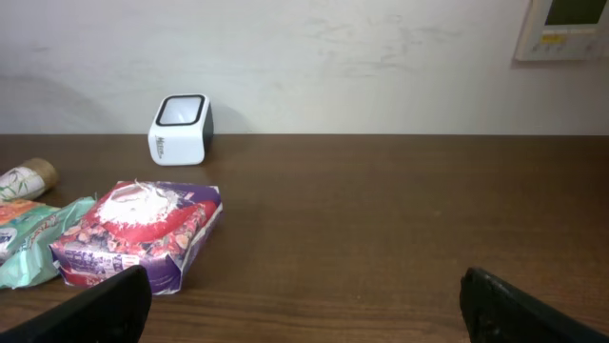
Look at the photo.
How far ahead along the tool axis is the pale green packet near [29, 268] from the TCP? about 0.146 meters
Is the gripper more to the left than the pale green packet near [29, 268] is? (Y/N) N
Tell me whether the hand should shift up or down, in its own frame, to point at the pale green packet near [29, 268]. down
